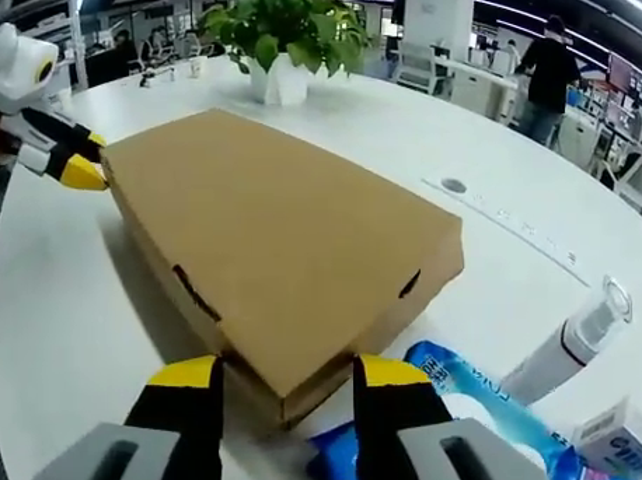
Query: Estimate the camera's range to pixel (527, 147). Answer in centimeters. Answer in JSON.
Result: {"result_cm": 62.4}
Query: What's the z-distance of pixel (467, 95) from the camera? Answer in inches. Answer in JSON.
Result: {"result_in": 96.6}
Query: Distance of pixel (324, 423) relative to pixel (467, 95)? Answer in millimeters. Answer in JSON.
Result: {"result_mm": 3145}
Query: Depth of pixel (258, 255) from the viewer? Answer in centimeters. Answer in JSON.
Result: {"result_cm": 13.4}
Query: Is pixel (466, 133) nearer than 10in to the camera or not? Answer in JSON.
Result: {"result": false}
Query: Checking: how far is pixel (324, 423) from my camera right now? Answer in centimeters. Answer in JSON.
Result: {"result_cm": 16.0}
